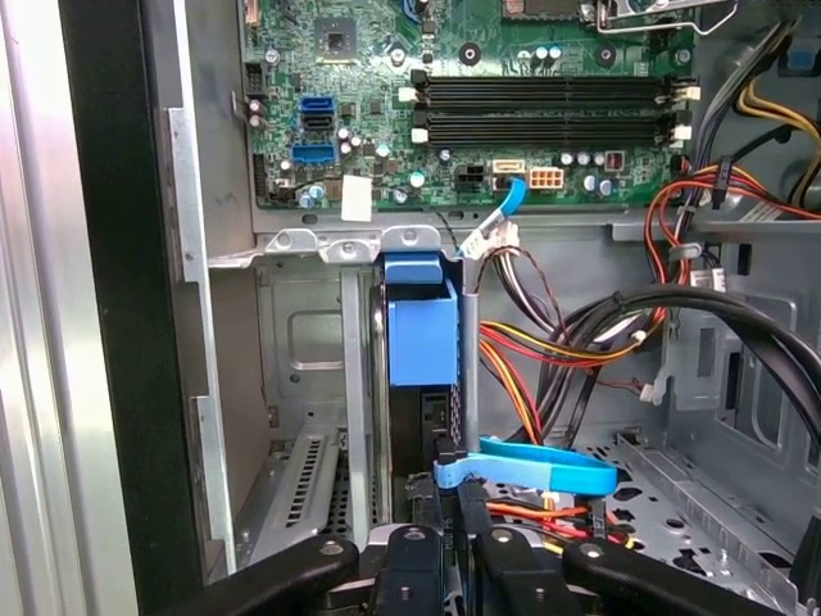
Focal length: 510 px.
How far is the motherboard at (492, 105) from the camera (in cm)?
28.1
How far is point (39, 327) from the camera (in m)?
0.306
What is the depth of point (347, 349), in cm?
15.8
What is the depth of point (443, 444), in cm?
16.1
